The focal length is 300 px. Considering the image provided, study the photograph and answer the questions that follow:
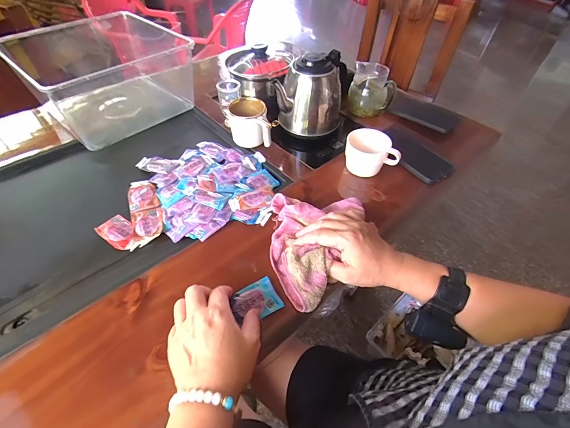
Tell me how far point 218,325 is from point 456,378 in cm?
21.6

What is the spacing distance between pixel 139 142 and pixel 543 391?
712mm

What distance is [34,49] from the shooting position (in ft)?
3.734

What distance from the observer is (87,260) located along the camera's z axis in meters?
0.456

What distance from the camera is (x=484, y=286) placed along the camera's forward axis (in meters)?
0.371

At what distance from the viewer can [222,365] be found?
0.927ft

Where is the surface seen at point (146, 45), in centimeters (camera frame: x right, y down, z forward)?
(-74.8, -91.0, 160.6)

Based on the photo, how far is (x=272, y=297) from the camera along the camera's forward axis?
1.295 ft

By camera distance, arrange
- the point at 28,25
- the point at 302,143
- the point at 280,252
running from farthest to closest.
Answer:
1. the point at 28,25
2. the point at 302,143
3. the point at 280,252

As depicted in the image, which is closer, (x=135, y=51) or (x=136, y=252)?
(x=136, y=252)

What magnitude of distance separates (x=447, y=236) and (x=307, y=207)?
1234 millimetres

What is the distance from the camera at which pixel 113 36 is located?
1.561m

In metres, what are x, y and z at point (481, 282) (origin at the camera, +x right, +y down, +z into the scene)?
(0.247, 0.087, 0.374)

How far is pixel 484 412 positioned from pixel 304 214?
0.315 m

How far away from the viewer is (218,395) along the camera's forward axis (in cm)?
26.3

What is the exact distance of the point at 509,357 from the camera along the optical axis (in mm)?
226

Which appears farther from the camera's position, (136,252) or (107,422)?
(136,252)

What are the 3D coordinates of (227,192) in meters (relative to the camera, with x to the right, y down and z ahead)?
(-0.103, -0.038, 0.528)

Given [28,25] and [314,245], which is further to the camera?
[28,25]

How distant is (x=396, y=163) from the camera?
1.774ft

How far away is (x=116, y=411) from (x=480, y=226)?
1733 millimetres

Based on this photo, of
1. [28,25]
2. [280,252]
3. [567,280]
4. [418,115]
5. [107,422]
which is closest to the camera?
[107,422]

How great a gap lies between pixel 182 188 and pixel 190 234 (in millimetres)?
107
